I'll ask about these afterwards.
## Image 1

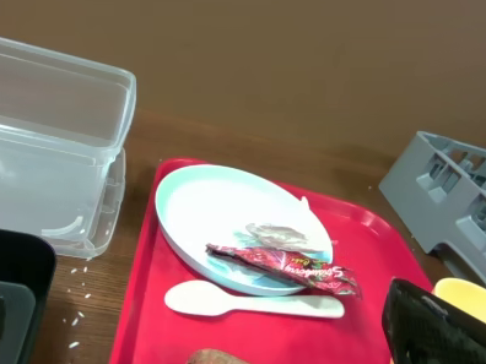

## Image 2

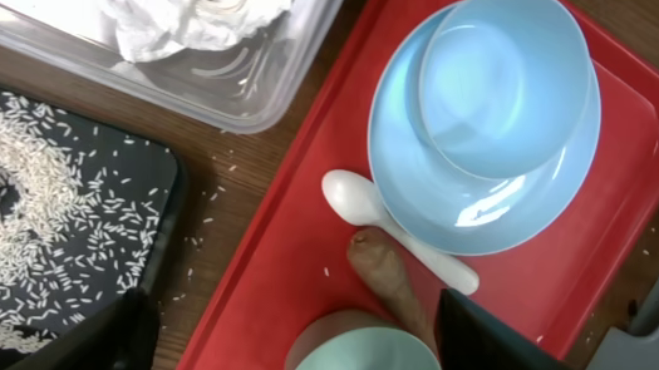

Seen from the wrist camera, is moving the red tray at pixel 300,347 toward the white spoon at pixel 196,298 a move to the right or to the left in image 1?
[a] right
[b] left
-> b
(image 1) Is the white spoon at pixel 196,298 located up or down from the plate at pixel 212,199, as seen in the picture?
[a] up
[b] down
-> b
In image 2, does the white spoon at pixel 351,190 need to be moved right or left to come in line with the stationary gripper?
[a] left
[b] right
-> a
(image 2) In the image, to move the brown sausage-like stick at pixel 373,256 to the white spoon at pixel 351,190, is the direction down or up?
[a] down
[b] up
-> b
